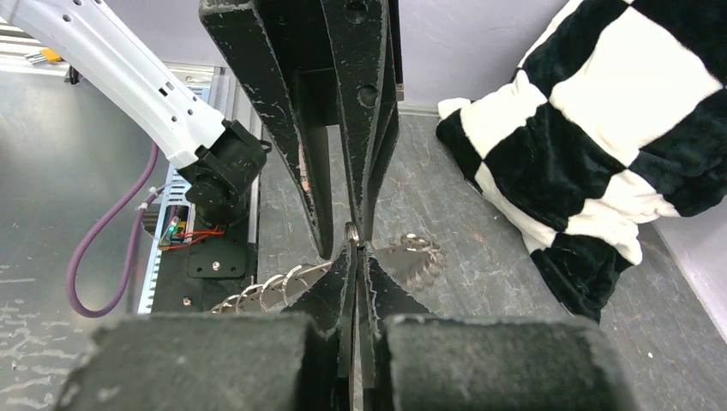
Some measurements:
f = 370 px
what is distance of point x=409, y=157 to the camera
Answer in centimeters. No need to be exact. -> About 65cm.
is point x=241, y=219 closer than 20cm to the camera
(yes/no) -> No.
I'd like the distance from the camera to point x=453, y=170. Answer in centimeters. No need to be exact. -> About 65cm.
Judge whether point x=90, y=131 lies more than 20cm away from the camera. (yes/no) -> Yes.
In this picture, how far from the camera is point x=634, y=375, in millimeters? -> About 506mm.
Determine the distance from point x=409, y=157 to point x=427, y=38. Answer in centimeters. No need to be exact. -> About 22cm.
